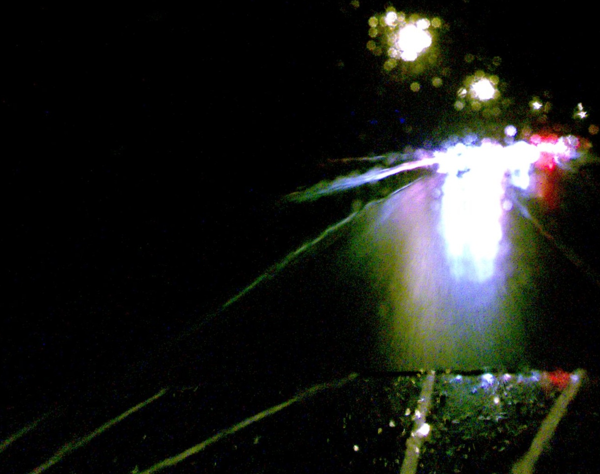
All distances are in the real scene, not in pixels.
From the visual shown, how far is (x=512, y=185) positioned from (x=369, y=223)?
8540 millimetres

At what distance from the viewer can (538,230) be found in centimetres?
772

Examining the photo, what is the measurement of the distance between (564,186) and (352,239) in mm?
9875

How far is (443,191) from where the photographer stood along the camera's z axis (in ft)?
49.1

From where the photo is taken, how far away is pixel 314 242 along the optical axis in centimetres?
815

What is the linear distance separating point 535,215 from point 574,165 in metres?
17.4

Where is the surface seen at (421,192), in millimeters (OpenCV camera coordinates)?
(4067, -1440, 15191)

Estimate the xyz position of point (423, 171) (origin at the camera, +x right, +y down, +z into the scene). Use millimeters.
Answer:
(6486, -3379, 23645)

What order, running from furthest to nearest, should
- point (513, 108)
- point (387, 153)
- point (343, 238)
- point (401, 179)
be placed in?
1. point (387, 153)
2. point (401, 179)
3. point (343, 238)
4. point (513, 108)

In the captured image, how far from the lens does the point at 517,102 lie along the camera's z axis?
6.47 feet

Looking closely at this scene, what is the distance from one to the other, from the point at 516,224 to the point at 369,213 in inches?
151

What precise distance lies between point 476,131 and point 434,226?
1556 cm

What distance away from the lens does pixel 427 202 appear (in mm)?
12107

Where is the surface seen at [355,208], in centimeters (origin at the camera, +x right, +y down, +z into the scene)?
(134, -69, 1160)

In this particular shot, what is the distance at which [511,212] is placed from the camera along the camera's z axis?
9762mm

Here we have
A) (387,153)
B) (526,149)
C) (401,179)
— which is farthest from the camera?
(526,149)

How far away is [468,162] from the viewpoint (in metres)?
22.4

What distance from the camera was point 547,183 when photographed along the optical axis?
49.6 feet

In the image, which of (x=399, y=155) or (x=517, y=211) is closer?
(x=517, y=211)

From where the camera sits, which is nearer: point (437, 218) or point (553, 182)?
point (437, 218)

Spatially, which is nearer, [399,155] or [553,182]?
[553,182]

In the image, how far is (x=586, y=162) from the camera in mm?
20669

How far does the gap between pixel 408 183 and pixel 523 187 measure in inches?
193
